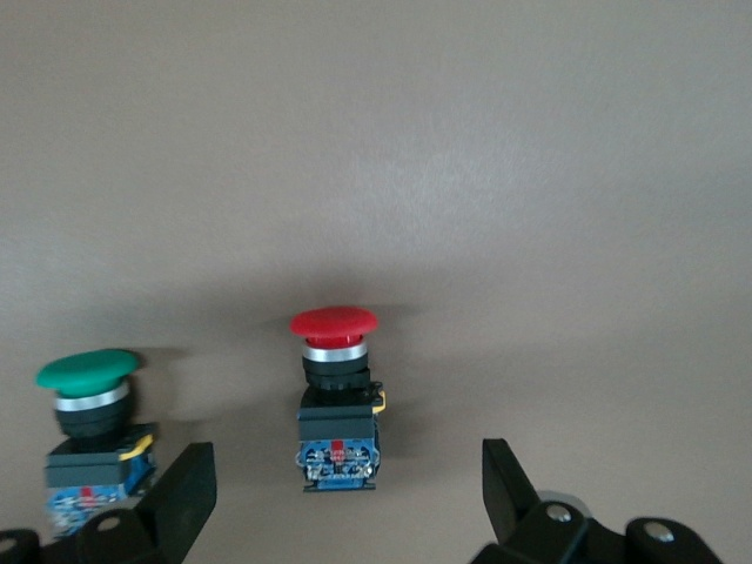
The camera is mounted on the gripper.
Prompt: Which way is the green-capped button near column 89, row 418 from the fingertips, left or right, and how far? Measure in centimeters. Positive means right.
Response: -11.7

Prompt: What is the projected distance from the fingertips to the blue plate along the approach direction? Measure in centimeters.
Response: Not visible

